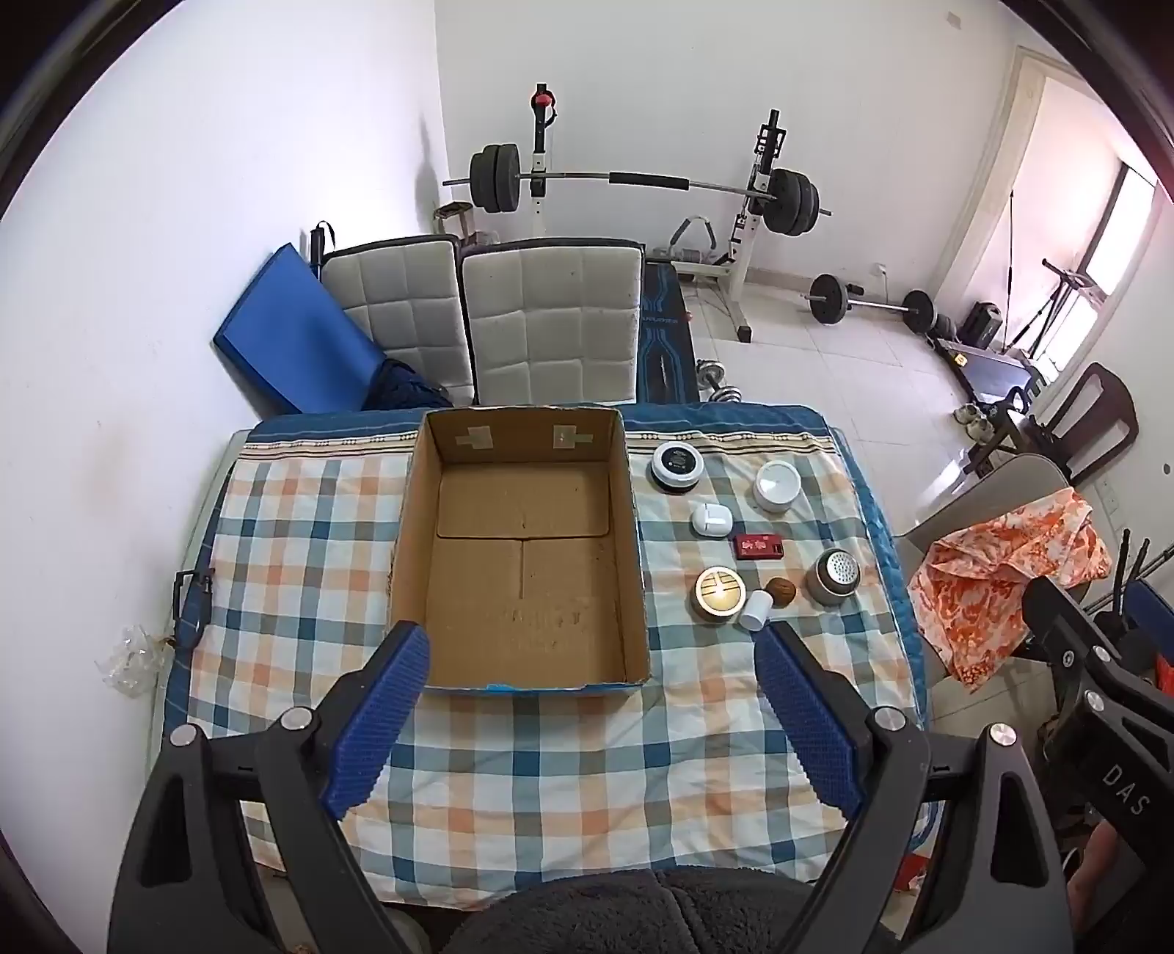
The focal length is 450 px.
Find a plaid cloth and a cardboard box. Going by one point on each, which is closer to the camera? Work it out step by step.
Plaid cloth: at (495, 796), depth ≈ 40.8 cm
Cardboard box: at (515, 568), depth ≈ 56.3 cm
Comparison: 40.8 < 56.3
Closer to the camera: plaid cloth
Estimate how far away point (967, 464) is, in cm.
168.2
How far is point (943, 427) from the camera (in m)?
1.815
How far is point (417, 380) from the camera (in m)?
1.099
